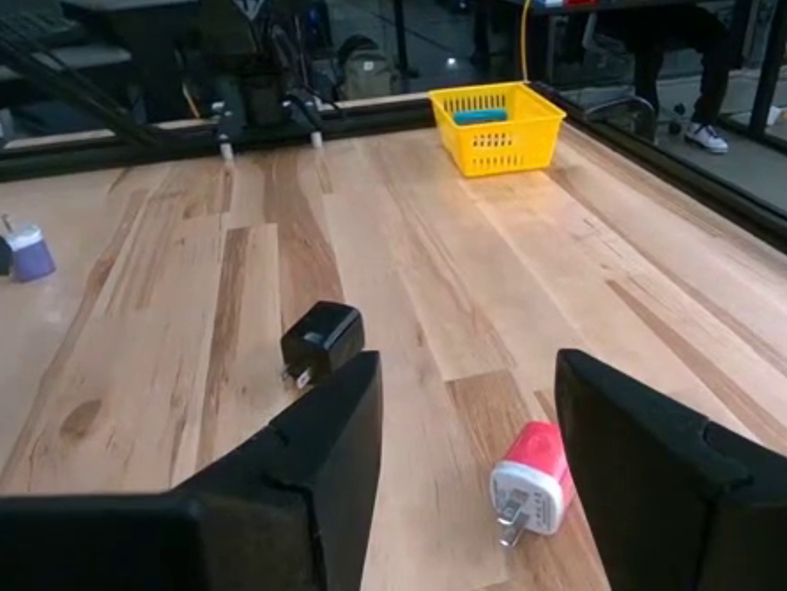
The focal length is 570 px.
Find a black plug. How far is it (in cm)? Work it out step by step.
Location: (320, 342)
Opposite edges: (283, 377), (356, 310)
Size in pixels = sqrt((356 - 283)^2 + (377 - 310)^2) = 99 px
Physical size: about 5.6 cm
Distance from the camera = focal length * physical size / size in pixels = 570 * 5.6 / 99 = 32.2 cm
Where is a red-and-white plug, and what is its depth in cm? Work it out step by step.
Location: (529, 482)
Opposite edges: (519, 435), (541, 533)
Size in pixels = sqrt((541 - 519)^2 + (533 - 435)^2) = 100 px
Physical size: about 3.9 cm
Distance from the camera = focal length * physical size / size in pixels = 570 * 3.9 / 100 = 22.2 cm
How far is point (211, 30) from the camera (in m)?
0.619
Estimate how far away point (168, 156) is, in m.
0.719
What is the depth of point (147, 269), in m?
0.469
